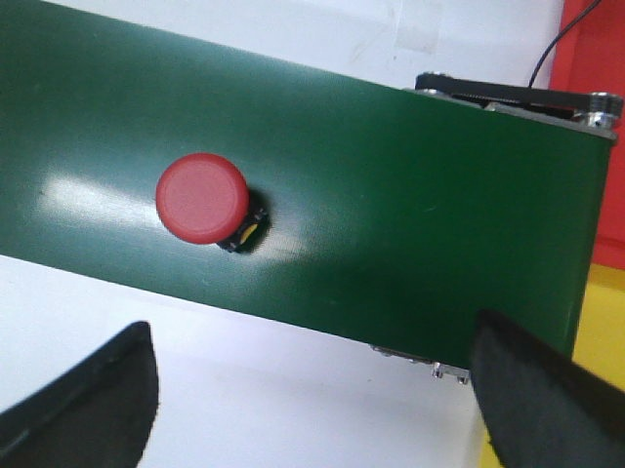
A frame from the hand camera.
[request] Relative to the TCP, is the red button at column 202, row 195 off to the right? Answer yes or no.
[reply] no
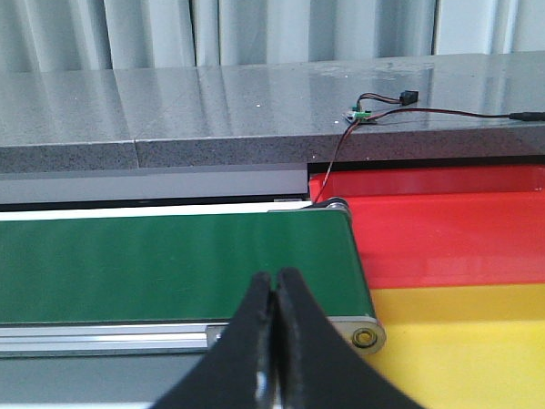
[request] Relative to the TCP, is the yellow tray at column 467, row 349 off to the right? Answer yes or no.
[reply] yes
